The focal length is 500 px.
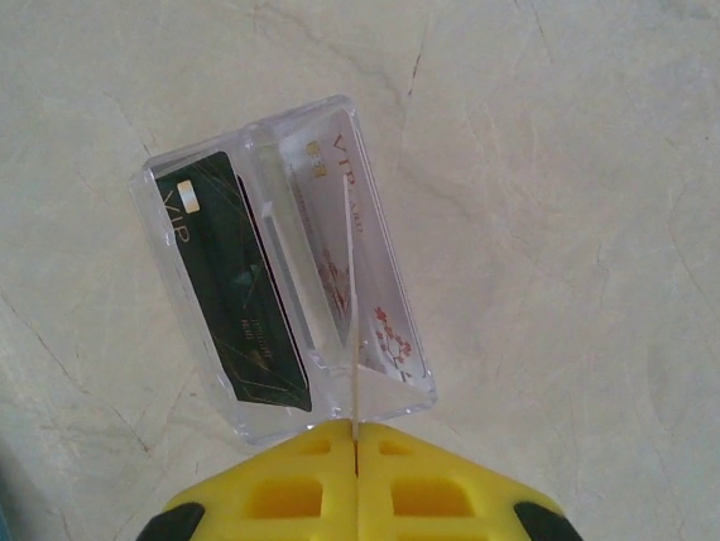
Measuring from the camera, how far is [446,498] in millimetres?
71

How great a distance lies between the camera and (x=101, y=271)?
19.8cm

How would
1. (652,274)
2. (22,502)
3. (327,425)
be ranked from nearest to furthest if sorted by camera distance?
(327,425) < (22,502) < (652,274)

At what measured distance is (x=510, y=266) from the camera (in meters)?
0.23

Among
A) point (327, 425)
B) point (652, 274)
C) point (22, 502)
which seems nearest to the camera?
point (327, 425)

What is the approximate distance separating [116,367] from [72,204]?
0.07 meters

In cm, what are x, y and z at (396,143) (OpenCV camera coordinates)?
(1.5, -5.4, 21.1)

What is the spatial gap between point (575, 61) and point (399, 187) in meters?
0.10

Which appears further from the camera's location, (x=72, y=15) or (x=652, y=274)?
(x=652, y=274)

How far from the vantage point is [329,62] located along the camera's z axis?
0.659 ft

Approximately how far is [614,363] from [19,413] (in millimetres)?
271

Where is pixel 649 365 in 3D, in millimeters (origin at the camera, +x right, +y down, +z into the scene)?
(145, 48, 250)

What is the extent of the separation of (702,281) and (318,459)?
247mm

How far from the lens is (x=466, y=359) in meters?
0.23

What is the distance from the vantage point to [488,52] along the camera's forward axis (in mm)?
212

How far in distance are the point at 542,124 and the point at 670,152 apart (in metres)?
0.07

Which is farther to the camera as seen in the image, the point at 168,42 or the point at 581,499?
the point at 581,499

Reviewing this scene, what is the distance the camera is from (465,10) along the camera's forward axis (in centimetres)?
20.7

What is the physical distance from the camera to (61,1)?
0.18 m

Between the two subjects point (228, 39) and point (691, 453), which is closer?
point (228, 39)

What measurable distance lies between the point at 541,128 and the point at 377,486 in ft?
0.64

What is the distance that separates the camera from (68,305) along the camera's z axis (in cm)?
19.8

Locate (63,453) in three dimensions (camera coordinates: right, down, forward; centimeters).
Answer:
(-12.6, 7.8, 20.7)
